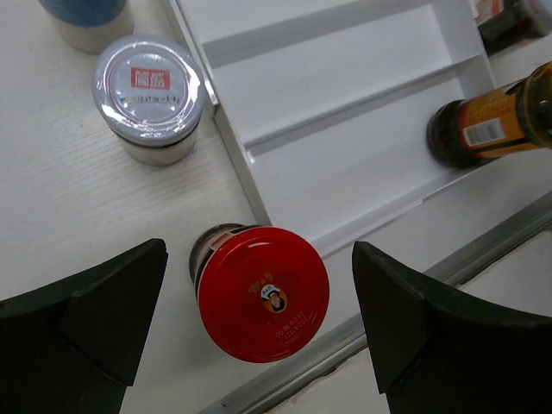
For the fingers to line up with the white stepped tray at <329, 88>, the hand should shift 5.9 centimeters to the right.
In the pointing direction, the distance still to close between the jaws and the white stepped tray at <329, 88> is 20.6 centimeters.
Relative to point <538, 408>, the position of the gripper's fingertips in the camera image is higher.
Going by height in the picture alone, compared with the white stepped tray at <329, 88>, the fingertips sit lower.
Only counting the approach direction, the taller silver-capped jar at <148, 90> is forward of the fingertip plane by 8.8 centimeters.
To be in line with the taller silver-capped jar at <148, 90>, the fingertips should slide 6.2 centimeters to the left.
